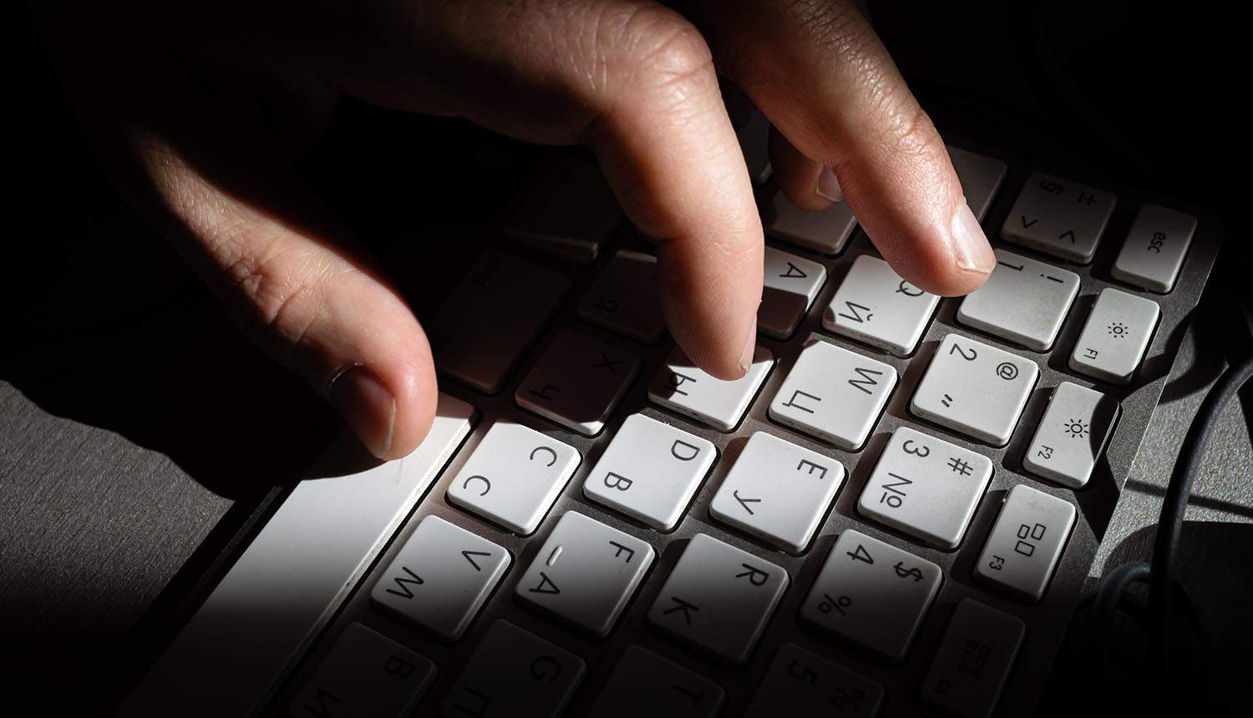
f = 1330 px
Grasp planning: width of the white keyboard key at x=441, y=578 (millimetres)? Reply in plain English. My estimate is 15 millimeters.
